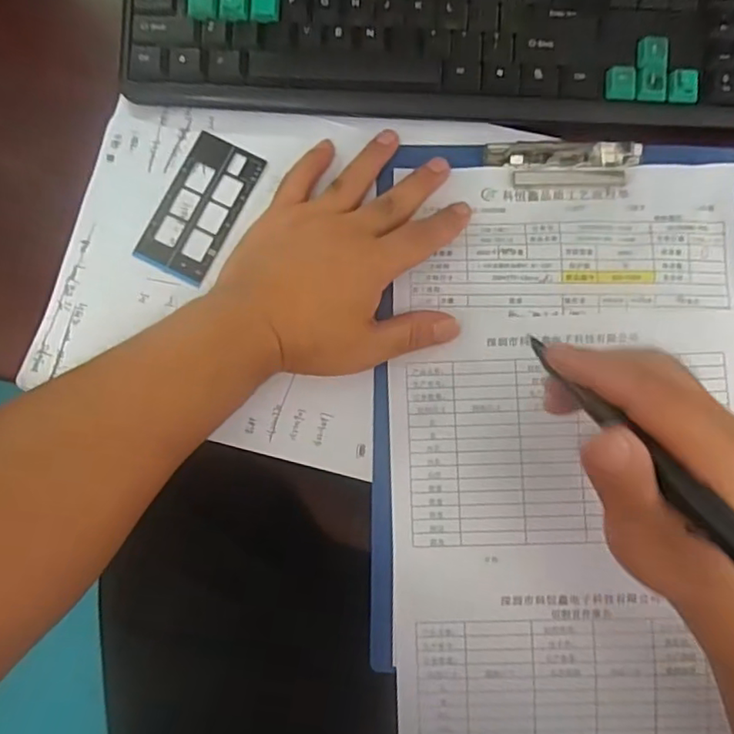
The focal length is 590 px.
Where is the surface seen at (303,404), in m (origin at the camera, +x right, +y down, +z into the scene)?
(-0.038, 0.023, 0.351)

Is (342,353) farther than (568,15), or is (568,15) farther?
(568,15)

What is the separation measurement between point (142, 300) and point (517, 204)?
236mm

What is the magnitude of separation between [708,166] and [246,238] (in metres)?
0.282

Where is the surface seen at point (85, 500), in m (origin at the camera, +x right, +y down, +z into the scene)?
(-0.110, 0.052, 0.232)

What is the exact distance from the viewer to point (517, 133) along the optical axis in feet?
1.226

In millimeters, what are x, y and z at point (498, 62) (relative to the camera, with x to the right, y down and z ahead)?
(80, -184, 365)

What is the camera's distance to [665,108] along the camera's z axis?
366 mm

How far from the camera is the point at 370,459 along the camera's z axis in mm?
346

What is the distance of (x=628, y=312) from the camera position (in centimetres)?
35.2

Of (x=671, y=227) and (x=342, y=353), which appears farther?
(x=671, y=227)

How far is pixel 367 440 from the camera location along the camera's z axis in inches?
13.71

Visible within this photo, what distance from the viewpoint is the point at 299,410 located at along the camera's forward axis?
35.1 cm

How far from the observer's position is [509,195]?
0.369 m

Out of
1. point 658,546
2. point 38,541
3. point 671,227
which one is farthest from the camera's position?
point 671,227

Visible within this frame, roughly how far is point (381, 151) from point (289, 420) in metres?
0.174

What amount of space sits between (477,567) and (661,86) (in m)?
0.307

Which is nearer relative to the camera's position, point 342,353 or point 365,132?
point 342,353

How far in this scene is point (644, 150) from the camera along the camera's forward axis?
37.1 cm

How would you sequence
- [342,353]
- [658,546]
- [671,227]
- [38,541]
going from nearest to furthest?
[38,541]
[658,546]
[342,353]
[671,227]

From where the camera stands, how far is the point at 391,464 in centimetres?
34.4

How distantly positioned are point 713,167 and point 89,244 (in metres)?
0.383

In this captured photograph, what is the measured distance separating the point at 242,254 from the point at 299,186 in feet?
0.181
